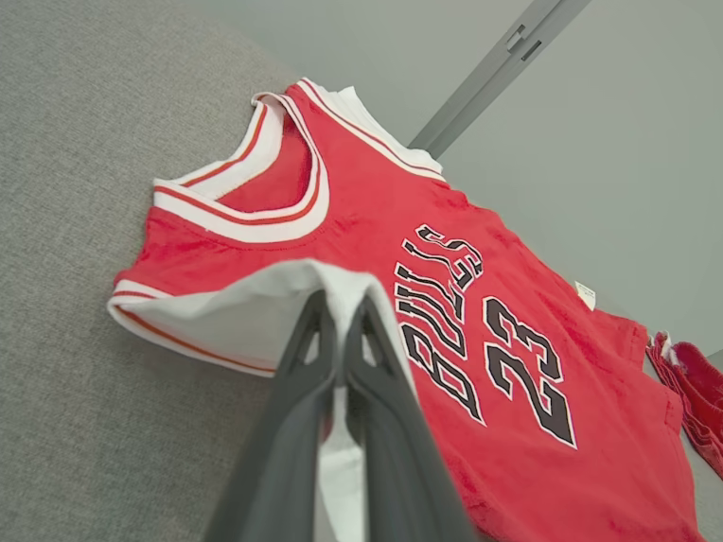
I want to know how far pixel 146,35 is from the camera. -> 289 millimeters
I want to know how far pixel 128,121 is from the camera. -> 228 millimeters
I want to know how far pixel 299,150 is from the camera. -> 299 millimeters
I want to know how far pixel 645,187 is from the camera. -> 866 millimeters
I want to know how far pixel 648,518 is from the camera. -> 288 millimeters
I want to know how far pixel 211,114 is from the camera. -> 276 millimeters
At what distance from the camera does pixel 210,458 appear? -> 162 millimeters
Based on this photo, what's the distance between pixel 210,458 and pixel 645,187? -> 929 millimeters
